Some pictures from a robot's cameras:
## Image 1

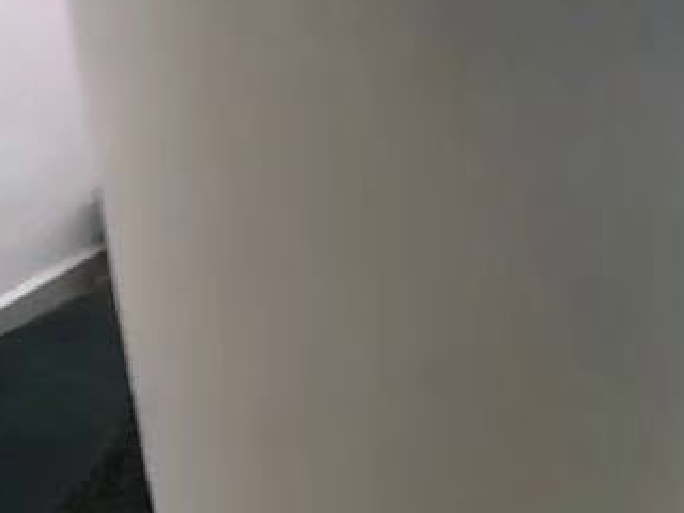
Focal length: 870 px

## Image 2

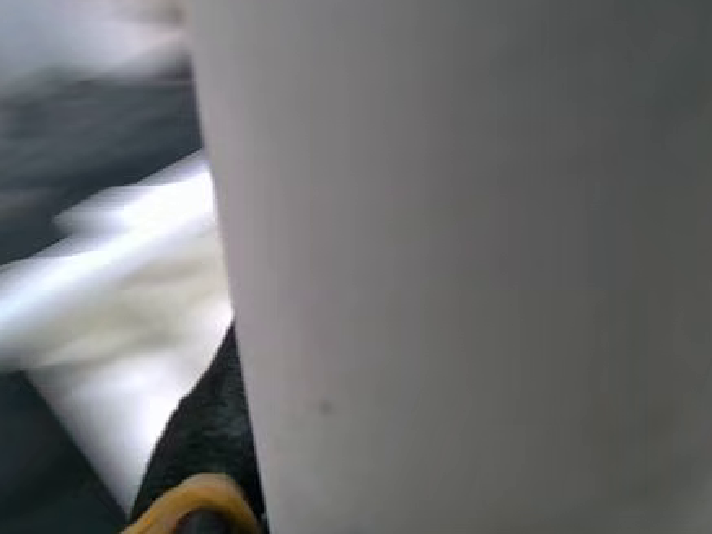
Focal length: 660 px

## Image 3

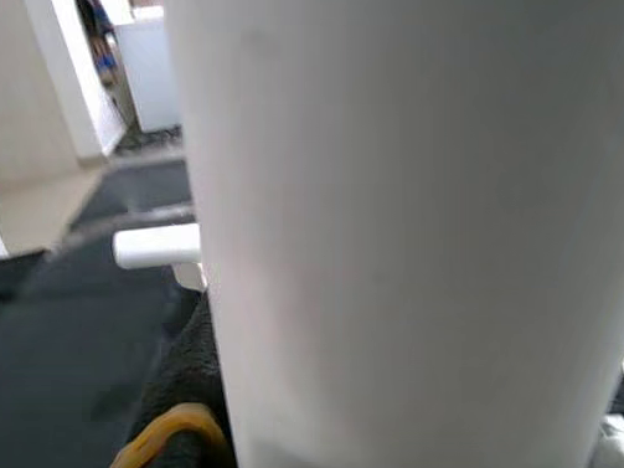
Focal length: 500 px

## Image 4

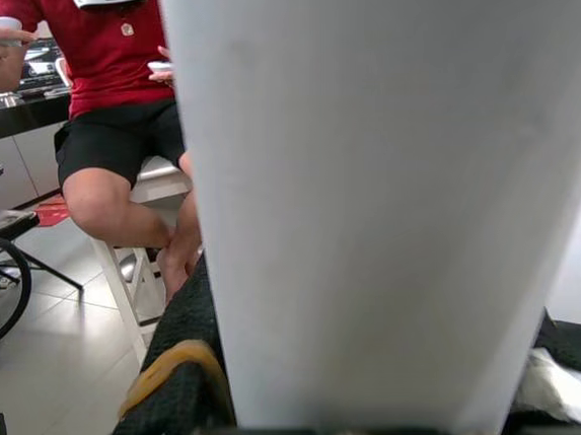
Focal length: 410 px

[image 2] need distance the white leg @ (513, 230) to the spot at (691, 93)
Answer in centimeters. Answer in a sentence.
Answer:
From the white leg @ (513, 230) to the spot at (691, 93) it is 1.5 centimetres.
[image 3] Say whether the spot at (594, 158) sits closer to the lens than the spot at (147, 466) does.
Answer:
Yes
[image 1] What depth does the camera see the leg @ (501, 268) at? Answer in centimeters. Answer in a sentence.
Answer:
As far as I can tell, the leg @ (501, 268) is 4.9 centimetres from the camera.
